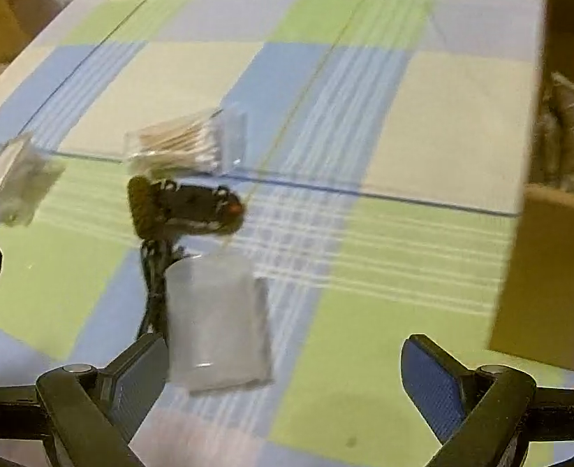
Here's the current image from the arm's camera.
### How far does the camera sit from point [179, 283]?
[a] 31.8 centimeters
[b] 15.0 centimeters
[a]

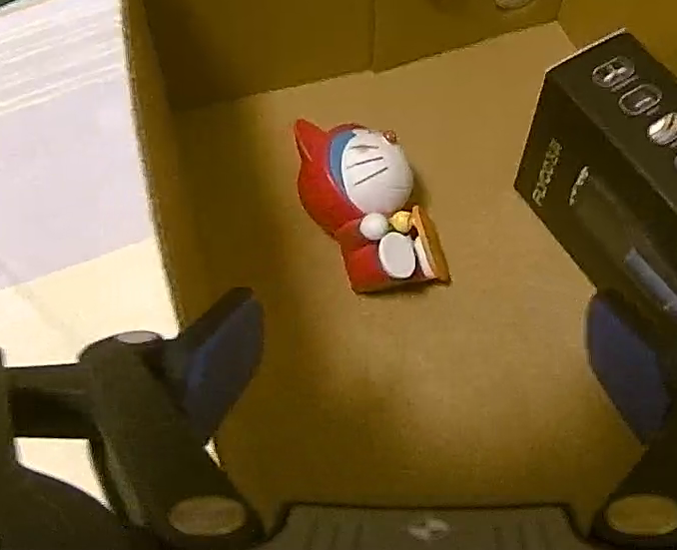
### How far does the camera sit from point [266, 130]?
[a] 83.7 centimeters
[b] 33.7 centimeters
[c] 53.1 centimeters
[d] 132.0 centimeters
[b]

